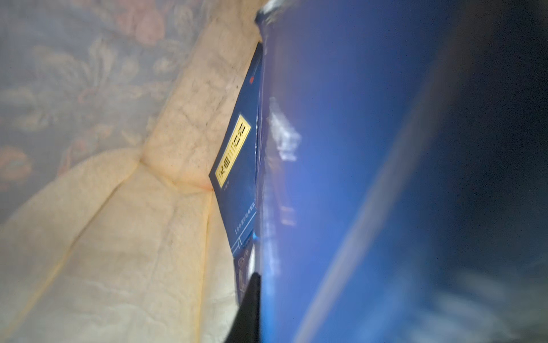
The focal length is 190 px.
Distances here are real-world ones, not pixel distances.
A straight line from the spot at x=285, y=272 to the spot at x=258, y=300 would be 0.077m long.
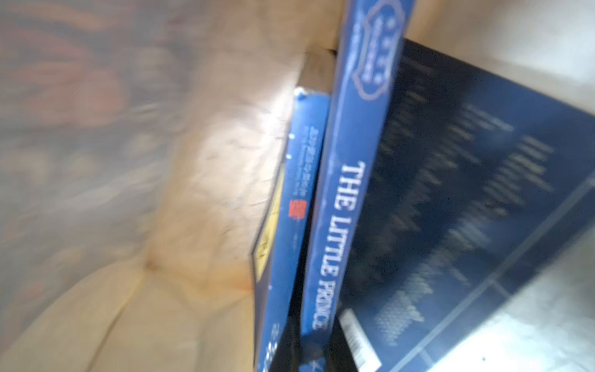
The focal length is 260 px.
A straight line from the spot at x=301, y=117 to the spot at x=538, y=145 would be 0.083m long.
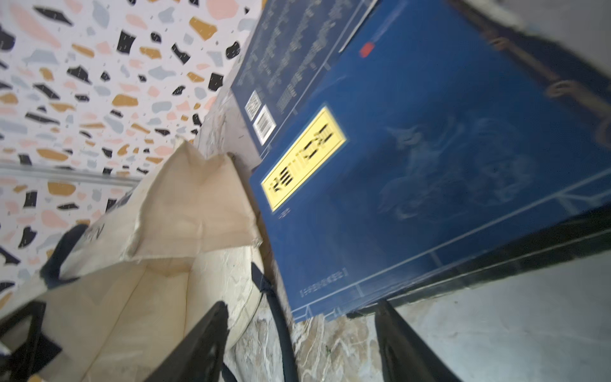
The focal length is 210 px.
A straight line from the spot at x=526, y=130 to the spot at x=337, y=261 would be 0.114m long.
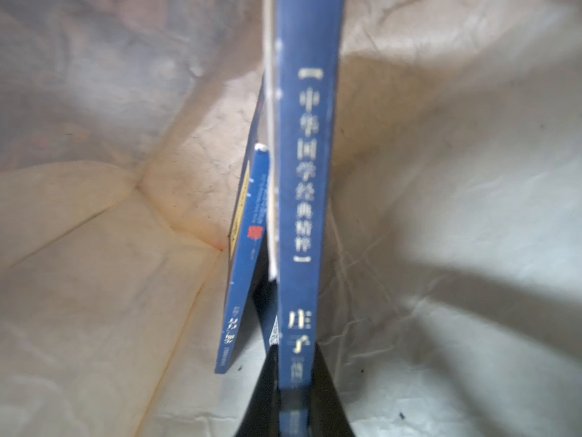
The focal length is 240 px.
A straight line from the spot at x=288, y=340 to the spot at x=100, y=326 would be 0.151m long.
